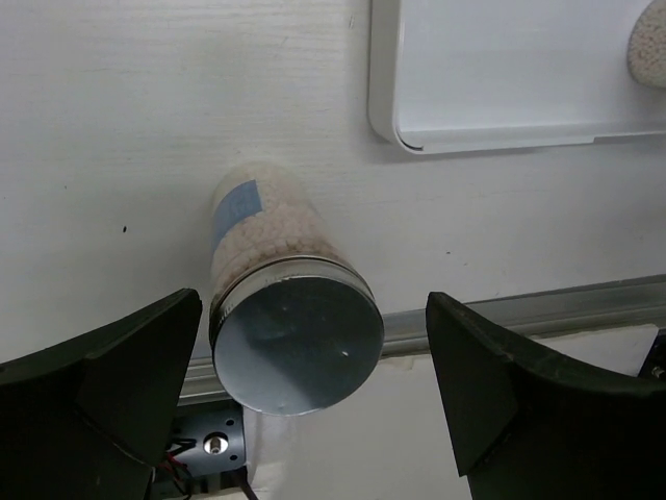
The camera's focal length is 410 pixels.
The side offset from the fingertips to the white tray located at (477, 75) works out to 10.0 cm to the right.
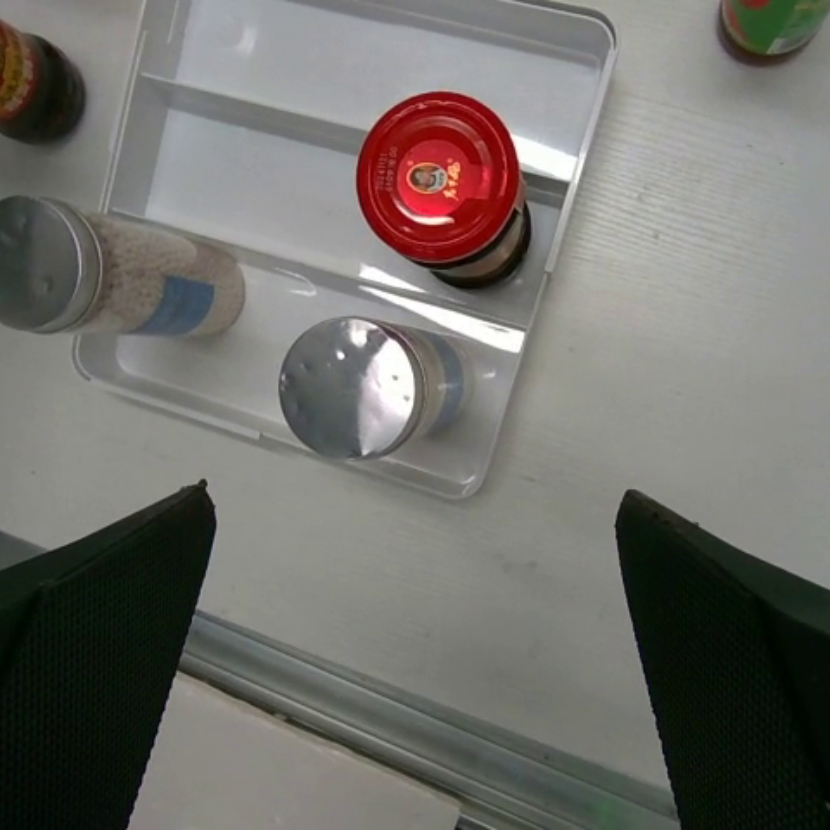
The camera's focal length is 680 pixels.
The side offset from the fingertips to the red lid located at (438, 177) works out to 0.4 cm to the right.
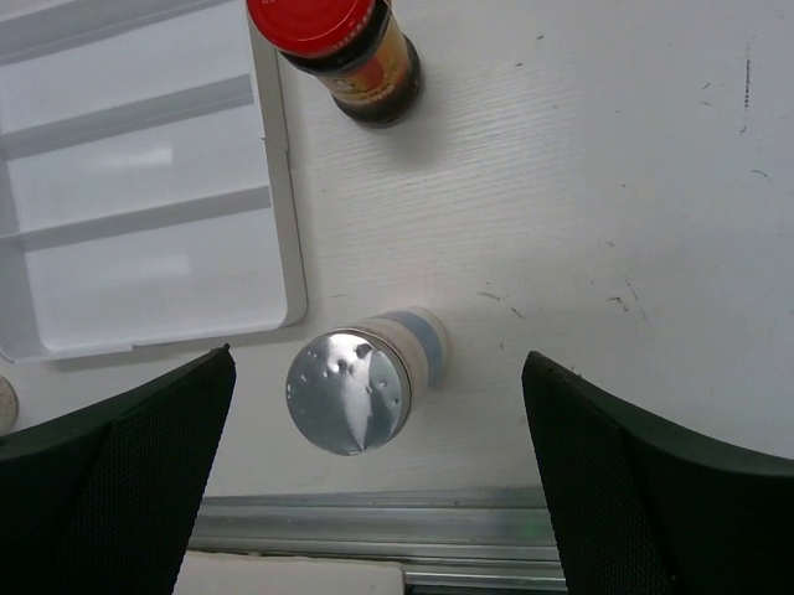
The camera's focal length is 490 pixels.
The side offset from the fingertips to the dark jar located at (351, 44) works out to 1.7 cm to the left.
